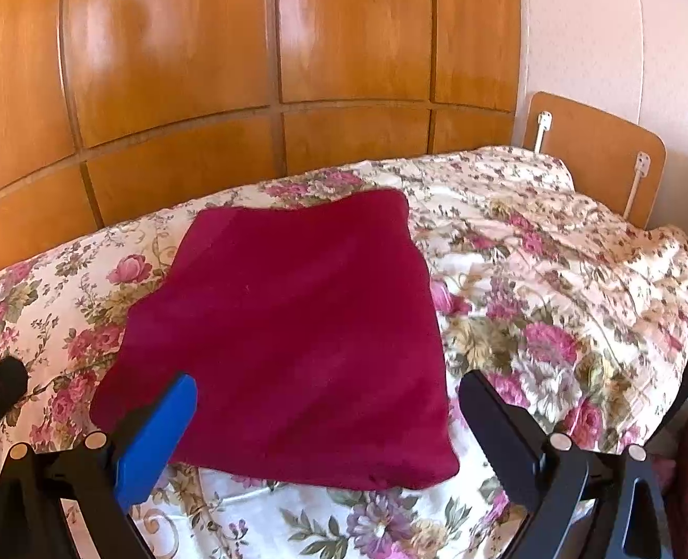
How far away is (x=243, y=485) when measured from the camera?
0.529ft

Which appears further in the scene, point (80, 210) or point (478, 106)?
point (478, 106)

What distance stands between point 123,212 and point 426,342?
1.958 ft

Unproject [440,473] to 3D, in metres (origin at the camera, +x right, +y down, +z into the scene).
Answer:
(0.054, 0.105, 0.146)

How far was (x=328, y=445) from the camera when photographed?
0.142m

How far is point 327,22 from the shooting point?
48.3 centimetres

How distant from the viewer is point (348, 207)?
0.969 feet

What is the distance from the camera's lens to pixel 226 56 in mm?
447

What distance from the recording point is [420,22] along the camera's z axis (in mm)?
552

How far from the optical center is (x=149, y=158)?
48.3 cm

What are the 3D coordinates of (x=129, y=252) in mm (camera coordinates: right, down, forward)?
(-292, -39, 366)

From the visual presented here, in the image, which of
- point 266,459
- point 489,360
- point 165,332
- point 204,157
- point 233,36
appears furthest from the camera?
point 204,157

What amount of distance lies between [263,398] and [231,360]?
0.030 m

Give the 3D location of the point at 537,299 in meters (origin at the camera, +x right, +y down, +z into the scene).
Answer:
(0.216, 0.021, 0.310)

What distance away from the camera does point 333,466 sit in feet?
0.459

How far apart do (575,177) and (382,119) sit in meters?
0.566

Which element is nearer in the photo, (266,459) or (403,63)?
(266,459)

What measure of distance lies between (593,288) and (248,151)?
626mm

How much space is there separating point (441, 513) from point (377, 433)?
8.3 centimetres

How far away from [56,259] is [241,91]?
439mm

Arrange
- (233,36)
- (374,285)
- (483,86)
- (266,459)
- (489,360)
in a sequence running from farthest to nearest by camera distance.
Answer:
(483,86) → (233,36) → (489,360) → (374,285) → (266,459)

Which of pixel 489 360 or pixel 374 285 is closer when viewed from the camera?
pixel 374 285

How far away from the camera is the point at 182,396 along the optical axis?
93 millimetres
